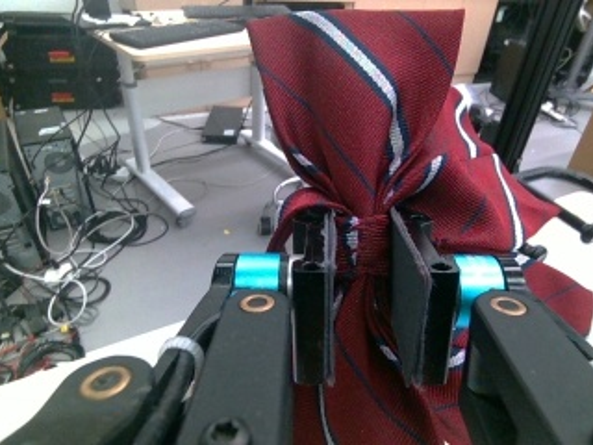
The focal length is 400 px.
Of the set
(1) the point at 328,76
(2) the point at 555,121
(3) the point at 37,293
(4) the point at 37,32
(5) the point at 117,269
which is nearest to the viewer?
(1) the point at 328,76

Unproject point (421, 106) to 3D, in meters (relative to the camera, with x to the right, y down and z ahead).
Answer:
(0.026, -0.024, 0.083)

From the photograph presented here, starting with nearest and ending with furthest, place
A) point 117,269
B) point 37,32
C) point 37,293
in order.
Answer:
point 37,293 < point 117,269 < point 37,32

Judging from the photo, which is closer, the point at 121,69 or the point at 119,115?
the point at 121,69

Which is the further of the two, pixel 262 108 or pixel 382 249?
pixel 262 108

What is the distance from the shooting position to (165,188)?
163.4 centimetres

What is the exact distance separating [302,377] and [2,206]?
53.93 inches

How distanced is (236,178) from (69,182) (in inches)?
26.20

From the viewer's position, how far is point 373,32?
0.08m

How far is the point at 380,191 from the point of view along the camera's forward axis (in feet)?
0.29

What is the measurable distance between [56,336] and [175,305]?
0.31 m

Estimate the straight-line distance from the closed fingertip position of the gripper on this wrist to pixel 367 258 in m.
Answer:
0.02

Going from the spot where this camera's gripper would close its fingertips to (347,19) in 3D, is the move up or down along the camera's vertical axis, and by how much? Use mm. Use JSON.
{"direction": "up", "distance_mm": 51}

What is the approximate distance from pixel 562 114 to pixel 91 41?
3174 millimetres

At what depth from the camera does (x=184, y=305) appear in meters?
1.25

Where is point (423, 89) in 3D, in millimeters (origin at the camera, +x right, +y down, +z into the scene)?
(27, -28, 83)

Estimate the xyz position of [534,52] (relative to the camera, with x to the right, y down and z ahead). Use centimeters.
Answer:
(72.0, -51.3, 116.5)

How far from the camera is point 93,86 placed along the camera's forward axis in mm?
2334

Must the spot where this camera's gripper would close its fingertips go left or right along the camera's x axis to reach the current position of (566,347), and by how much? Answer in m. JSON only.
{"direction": "right", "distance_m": 0.024}

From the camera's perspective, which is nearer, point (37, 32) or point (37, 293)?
point (37, 293)

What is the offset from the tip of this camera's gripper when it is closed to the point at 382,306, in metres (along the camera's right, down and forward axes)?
(0.004, 0.012, -0.019)

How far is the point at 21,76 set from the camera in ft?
7.21

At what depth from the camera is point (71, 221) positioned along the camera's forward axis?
4.823 ft

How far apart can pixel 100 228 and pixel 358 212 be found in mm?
1582

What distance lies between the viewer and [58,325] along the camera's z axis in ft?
3.73

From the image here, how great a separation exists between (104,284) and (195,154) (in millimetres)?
922

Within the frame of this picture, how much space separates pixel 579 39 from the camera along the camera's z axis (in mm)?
2949
